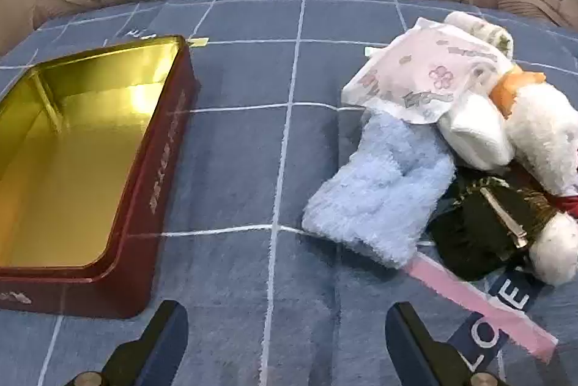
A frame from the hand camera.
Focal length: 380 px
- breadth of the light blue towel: 5.4 cm
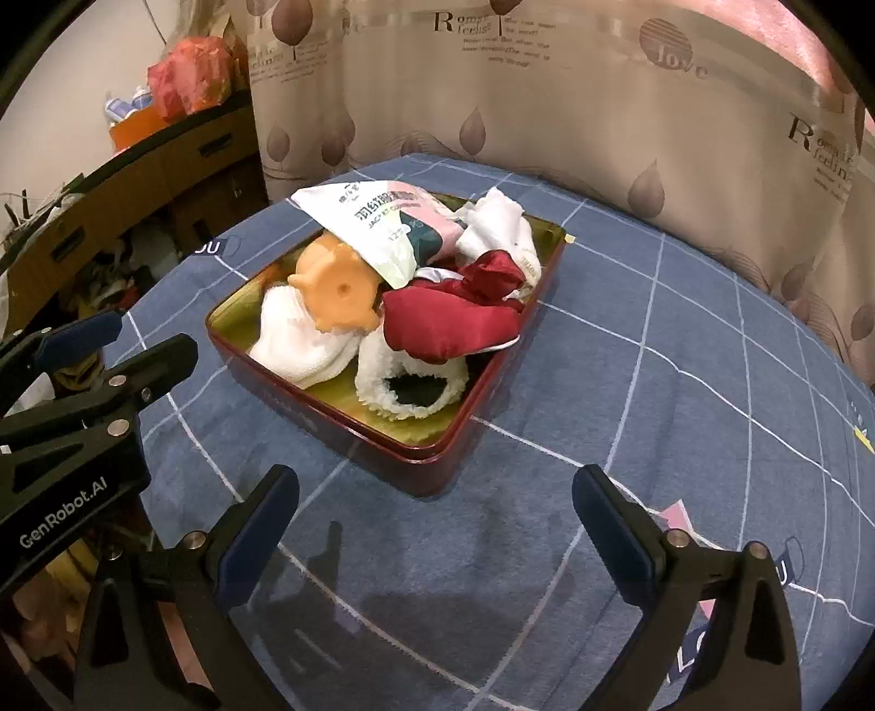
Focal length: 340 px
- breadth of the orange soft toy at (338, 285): 4.0 cm
